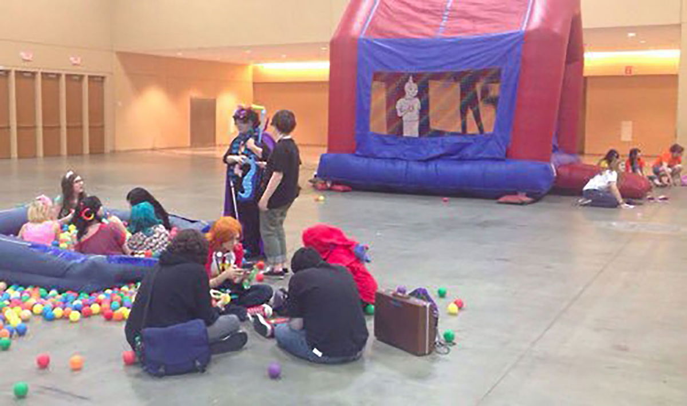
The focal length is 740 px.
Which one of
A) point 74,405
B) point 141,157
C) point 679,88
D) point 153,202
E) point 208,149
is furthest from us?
point 208,149

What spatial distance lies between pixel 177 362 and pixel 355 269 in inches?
63.8

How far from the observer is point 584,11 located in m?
17.2

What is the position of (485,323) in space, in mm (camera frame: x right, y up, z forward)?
(1040, -885, 5434)

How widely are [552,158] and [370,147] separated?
3.36m

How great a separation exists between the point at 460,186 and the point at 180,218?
255 inches

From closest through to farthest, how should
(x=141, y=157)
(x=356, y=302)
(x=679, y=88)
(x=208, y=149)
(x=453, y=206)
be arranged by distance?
(x=356, y=302), (x=453, y=206), (x=679, y=88), (x=141, y=157), (x=208, y=149)

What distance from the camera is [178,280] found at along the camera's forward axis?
169 inches

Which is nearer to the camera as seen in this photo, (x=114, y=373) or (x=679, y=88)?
(x=114, y=373)

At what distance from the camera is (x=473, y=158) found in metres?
13.0

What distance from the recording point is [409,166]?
13422 millimetres

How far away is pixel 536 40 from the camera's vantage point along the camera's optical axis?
12430 millimetres

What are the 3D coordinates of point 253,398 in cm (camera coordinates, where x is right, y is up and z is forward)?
(-48, -105, 398)

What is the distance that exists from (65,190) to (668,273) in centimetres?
620

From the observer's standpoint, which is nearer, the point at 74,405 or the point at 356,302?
the point at 74,405

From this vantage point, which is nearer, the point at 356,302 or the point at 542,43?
the point at 356,302

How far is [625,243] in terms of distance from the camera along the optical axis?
8688mm

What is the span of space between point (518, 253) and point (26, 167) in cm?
1383

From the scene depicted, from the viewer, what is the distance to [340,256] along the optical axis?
5367 millimetres

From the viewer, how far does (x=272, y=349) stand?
4.80 meters

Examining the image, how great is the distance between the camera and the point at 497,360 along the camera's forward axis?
4.63 m

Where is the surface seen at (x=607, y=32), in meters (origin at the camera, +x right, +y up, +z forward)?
(6.39, 4.14, 17.98)

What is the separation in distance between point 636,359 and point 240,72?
26.7 meters
